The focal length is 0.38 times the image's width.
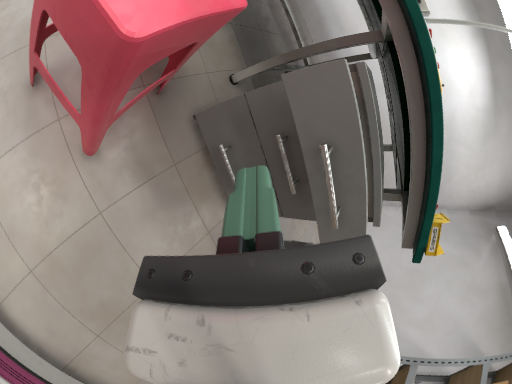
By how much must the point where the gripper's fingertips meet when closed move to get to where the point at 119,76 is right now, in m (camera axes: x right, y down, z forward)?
(-0.165, -0.137, 0.033)

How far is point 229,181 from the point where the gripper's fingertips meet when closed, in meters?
0.595

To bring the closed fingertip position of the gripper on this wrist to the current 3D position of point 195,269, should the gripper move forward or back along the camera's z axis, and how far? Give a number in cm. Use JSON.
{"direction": "back", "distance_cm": 6.6}

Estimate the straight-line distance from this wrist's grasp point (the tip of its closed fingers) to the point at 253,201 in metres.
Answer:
0.036

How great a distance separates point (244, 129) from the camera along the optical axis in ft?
1.809

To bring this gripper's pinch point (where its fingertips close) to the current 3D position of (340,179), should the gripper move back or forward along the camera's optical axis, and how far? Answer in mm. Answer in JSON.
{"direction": "forward", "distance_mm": 206}

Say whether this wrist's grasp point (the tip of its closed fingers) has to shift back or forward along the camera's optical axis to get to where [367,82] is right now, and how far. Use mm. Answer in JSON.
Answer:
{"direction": "forward", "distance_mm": 175}

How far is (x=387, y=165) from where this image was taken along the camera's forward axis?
1754mm

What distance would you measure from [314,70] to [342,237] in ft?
1.133

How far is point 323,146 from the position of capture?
11.00 inches

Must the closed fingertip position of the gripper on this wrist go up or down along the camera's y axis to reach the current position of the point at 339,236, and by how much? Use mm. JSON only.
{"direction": "down", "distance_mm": 103}

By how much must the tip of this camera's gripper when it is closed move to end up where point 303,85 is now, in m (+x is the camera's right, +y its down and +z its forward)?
(0.078, -0.174, 0.151)

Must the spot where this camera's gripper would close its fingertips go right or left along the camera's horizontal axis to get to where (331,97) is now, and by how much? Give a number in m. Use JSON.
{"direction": "right", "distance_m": 0.119}

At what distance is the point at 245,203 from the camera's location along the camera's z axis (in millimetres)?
96

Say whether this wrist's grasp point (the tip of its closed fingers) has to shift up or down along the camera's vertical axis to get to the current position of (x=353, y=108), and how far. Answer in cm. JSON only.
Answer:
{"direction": "up", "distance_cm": 12.8}

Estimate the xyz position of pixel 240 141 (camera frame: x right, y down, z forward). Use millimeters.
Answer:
(-48, -156, 585)

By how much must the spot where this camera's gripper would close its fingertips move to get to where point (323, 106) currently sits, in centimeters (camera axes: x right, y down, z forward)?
(11.0, -13.8, 15.3)

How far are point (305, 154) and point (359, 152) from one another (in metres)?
0.102

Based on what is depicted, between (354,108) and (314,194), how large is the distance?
0.192 m

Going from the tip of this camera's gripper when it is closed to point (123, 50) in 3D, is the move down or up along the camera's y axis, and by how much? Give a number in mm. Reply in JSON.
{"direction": "up", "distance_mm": 139}
